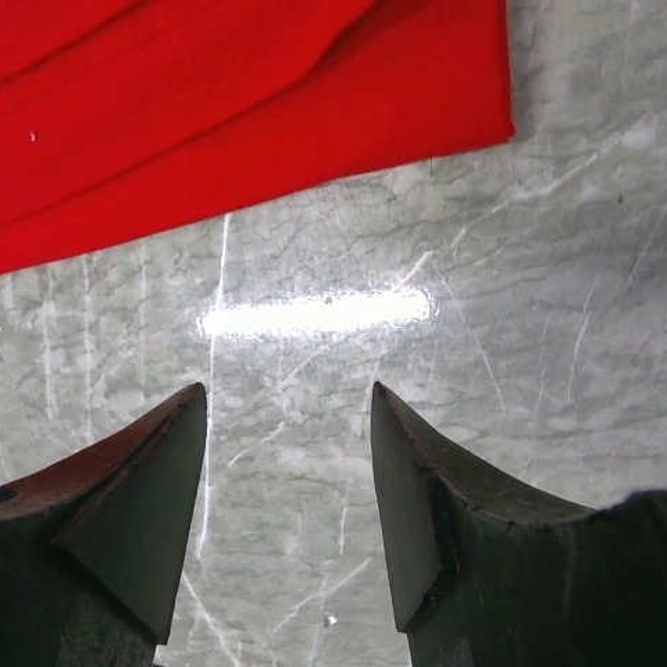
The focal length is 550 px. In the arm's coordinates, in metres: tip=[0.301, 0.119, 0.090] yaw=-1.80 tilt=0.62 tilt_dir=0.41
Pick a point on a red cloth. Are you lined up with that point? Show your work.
Red cloth: pixel (14, 149)
Spot straight below the gripper: (373, 307)
Gap right in the image ≈ -0.164 m
Gap up in the image ≈ 0.057 m
Image right, in the arm's axes = (cos(yaw), sin(yaw)) = (cos(-1.80), sin(-1.80)) = (-0.227, -0.974)
Image up, in the arm's axes = (-sin(yaw), cos(yaw)) = (0.974, -0.227)
Move = gap right × image right + gap up × image up = -0.164 × (-0.227, -0.974) + 0.057 × (0.974, -0.227) = (0.093, 0.147) m
New position = tip + move = (0.301, 0.119) + (0.093, 0.147) = (0.394, 0.266) m
Length of the move = √(0.093² + 0.147²) = 0.174 m
Lined up (within 0.02 m)? 0.174 ≥ 0.02, so no
